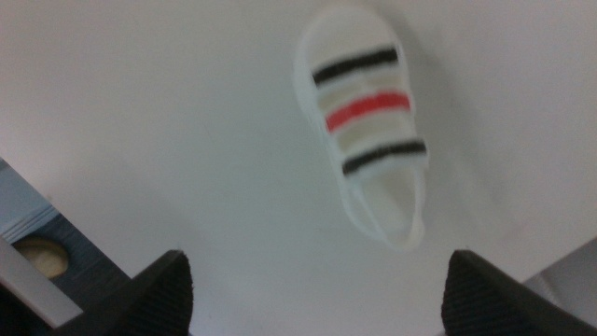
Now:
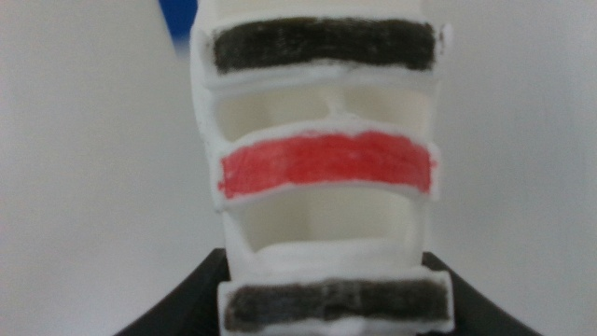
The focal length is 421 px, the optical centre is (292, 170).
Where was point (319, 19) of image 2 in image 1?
moved
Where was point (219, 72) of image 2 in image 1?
moved
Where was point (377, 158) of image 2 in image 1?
moved
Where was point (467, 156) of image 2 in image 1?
out of view
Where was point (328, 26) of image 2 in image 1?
moved
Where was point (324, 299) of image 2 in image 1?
moved
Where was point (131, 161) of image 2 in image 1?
out of view
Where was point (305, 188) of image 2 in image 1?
moved
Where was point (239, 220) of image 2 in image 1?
moved
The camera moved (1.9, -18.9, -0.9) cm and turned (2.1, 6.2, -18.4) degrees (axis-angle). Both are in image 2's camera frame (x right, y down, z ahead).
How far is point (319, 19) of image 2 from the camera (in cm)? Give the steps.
In image 1: it moved, so can't triangulate
Depth by eye ≈ 7.8 cm
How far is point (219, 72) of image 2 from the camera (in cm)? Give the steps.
In image 1: it moved, so can't triangulate
Depth by eye ≈ 8.1 cm
